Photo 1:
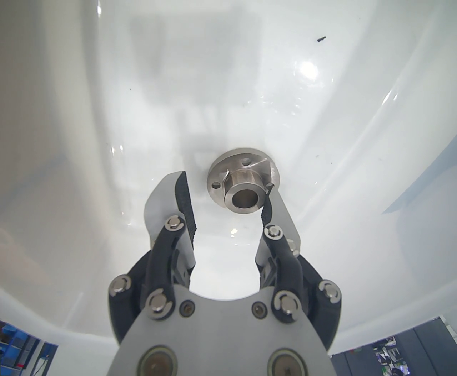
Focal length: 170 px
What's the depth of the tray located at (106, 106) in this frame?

4.1 inches, roughly.

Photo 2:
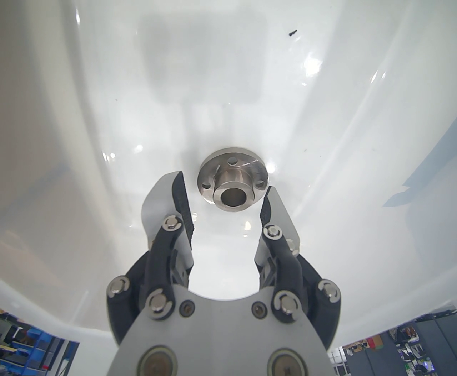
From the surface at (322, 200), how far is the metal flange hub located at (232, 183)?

Looks like 3.8 inches.

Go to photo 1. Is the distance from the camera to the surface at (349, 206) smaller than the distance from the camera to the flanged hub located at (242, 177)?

no

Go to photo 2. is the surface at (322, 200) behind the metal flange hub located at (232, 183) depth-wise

yes

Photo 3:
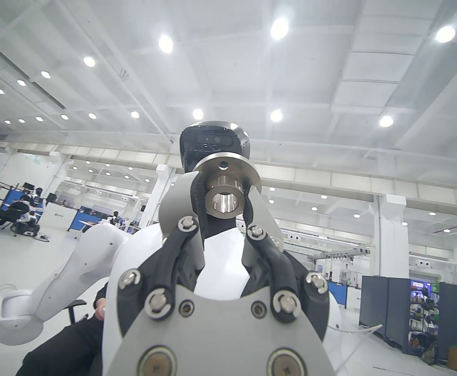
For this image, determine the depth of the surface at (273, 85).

It's about 138.2 inches away.

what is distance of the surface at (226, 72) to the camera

It's about 134.0 inches away.

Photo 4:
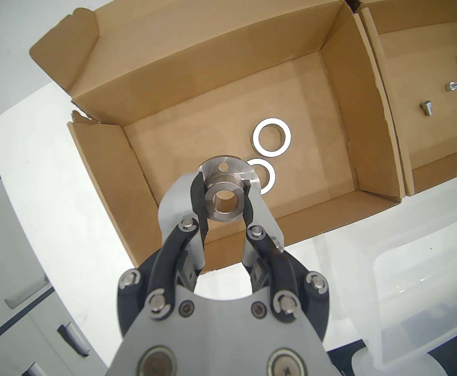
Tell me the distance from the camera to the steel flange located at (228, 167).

Maybe 5.4 inches.

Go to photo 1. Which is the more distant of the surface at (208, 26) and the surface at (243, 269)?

The surface at (243, 269) is further away.

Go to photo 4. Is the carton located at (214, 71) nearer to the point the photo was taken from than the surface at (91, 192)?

yes

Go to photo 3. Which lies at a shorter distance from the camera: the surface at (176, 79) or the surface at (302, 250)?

The surface at (176, 79) is closest.

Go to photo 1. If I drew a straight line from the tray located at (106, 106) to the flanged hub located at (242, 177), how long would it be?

Just about 3.9 inches.

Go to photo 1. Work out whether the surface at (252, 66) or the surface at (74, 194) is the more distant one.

The surface at (74, 194) is further.

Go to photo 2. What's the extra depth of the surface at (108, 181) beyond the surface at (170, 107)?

Depth difference is 1.5 inches.

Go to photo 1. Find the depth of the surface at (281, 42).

Approximately 3.3 inches.

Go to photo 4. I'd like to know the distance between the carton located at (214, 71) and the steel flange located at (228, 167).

It's about 5.4 inches.

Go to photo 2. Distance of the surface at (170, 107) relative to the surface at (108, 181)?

The distance is about 3.4 inches.

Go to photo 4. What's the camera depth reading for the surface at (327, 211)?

8.8 inches from the camera.

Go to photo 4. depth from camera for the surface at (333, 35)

The surface at (333, 35) sits about 7.3 inches away.

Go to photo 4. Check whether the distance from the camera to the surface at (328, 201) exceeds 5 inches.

yes

